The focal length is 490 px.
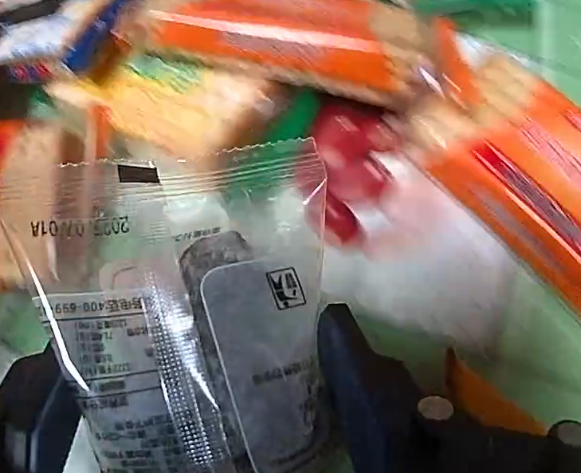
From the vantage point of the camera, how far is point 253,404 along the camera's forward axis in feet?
0.322

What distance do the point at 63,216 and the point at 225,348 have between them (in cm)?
4.3

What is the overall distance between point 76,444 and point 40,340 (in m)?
0.036

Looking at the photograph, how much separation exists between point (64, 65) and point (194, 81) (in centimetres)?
4.7

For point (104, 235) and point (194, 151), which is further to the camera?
point (194, 151)

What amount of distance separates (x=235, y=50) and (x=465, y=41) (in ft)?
0.349

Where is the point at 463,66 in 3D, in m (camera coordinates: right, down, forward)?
(0.060, -0.054, 0.151)

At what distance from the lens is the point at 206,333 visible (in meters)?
0.097

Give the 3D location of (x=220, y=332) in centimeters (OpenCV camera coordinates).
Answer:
(-1.4, 2.0, 9.8)

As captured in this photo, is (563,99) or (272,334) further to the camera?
(563,99)

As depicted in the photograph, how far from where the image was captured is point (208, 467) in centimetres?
9.5

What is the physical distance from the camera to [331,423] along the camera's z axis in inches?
4.24

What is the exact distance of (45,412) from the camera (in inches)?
2.97

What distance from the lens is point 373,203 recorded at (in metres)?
0.155

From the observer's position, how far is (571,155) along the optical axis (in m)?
0.137

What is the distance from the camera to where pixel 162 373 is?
0.304 feet

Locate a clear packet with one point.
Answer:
(181, 308)
